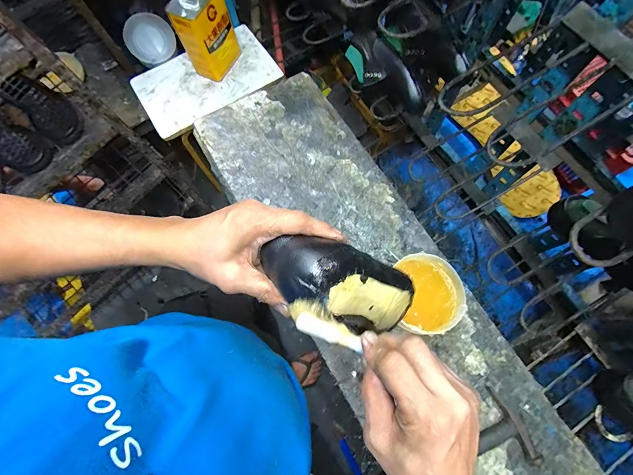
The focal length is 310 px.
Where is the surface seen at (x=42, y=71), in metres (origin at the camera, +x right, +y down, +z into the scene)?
(-0.723, -0.437, 0.820)

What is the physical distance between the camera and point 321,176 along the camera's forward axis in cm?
75.1

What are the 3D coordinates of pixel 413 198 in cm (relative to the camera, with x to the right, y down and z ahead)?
(46.8, -19.0, 150.2)

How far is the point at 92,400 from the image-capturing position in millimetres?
200

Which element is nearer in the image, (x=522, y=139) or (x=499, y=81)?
(x=522, y=139)

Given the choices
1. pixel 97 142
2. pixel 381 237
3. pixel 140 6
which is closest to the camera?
pixel 381 237

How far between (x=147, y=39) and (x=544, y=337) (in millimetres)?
1776

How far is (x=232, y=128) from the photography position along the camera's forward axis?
80.7 centimetres

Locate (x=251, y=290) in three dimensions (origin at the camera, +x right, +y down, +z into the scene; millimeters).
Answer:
(-62, 50, 296)

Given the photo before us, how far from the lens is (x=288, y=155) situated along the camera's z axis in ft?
2.517

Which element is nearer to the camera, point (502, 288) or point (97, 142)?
point (97, 142)

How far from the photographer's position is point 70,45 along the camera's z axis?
51.80 inches

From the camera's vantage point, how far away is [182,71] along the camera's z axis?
109.4cm

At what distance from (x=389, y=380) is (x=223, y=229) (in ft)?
0.626

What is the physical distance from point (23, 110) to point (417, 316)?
1077 mm

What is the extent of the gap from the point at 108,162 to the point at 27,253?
3.820 ft

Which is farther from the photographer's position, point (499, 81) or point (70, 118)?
point (499, 81)

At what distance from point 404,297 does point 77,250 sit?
0.358 metres

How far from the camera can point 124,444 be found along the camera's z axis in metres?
0.196

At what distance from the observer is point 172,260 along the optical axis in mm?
298

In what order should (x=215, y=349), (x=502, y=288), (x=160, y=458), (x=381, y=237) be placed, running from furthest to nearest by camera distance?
(x=502, y=288), (x=381, y=237), (x=215, y=349), (x=160, y=458)

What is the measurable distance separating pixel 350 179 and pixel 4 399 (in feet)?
2.207

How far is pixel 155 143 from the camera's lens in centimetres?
142.3
